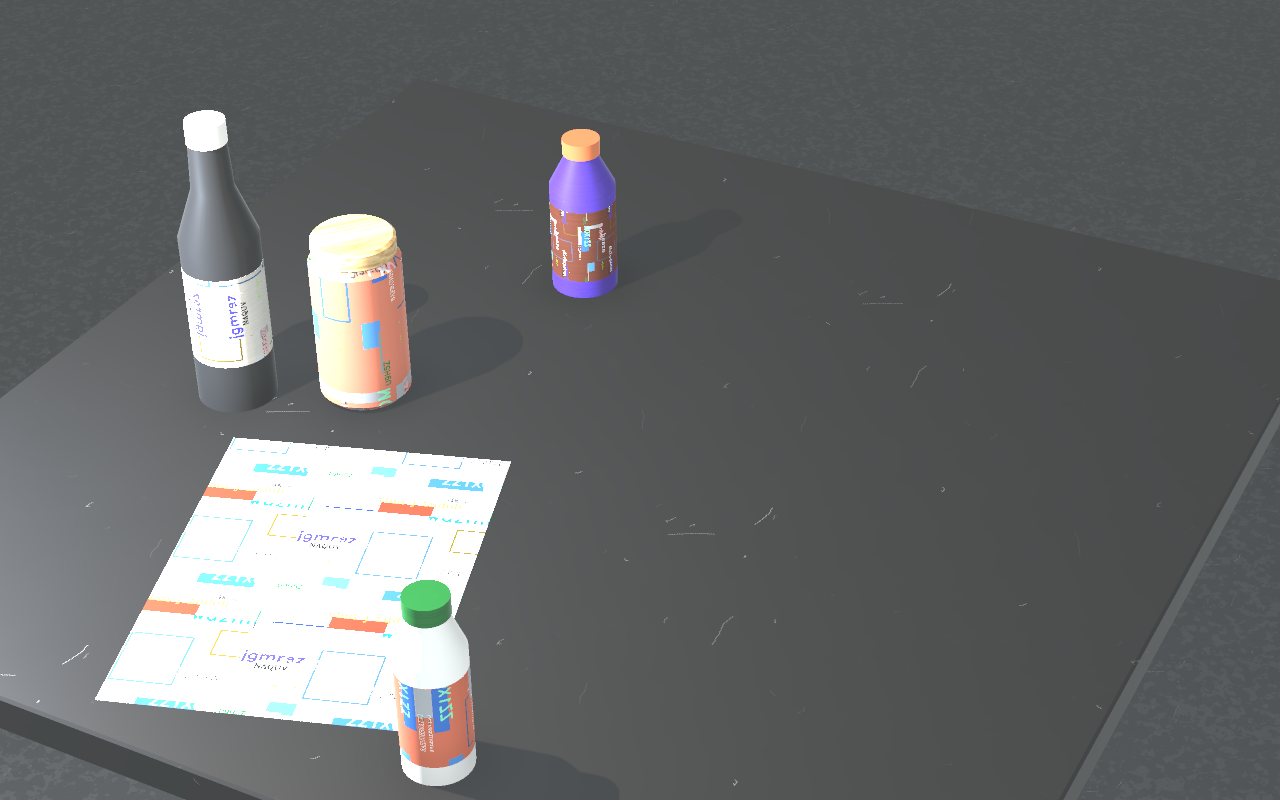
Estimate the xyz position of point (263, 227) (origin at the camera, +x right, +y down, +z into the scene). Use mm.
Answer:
(-318, -146, 2080)

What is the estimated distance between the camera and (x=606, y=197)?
76.23 inches

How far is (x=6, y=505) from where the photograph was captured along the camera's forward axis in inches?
69.14

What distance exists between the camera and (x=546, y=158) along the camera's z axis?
2173mm

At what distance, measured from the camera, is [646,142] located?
2195 millimetres

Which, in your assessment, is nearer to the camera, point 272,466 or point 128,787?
point 272,466

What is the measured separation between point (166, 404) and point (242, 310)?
0.364 feet

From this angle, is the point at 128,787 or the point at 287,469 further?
the point at 128,787

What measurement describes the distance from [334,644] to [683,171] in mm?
683

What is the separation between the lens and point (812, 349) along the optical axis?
191.0 cm

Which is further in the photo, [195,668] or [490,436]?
[490,436]

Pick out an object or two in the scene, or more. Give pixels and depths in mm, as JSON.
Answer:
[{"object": "bottle", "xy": [433, 688], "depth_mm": 1465}]

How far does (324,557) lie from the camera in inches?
66.92

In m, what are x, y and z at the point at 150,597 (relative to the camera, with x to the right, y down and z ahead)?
(-0.332, 0.134, 1.666)

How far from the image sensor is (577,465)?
178.6 centimetres

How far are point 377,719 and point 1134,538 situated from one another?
0.540 metres

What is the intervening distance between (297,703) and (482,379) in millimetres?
386

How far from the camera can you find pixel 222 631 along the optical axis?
1.635m
